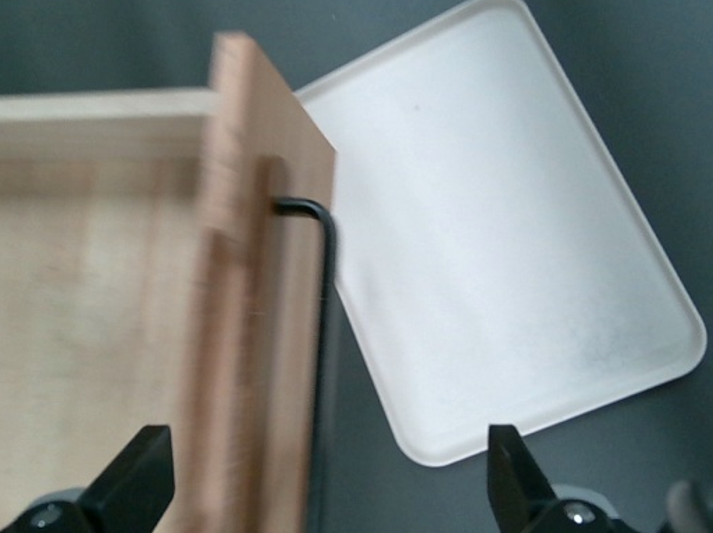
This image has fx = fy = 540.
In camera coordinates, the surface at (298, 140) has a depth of 0.291 metres.
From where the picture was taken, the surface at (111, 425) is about 0.313 metres away.
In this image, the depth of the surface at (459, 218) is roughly 0.492 metres.
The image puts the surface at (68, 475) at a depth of 0.316 metres.
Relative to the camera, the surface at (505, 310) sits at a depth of 0.472 metres.
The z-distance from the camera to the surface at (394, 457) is 0.483 metres.
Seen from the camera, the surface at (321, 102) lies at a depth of 0.542 metres.
